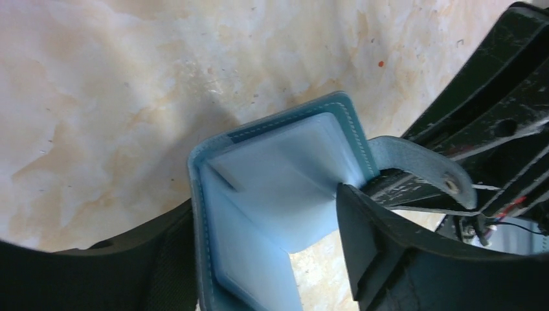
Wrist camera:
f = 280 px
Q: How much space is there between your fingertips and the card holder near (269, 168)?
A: 1.5 centimetres
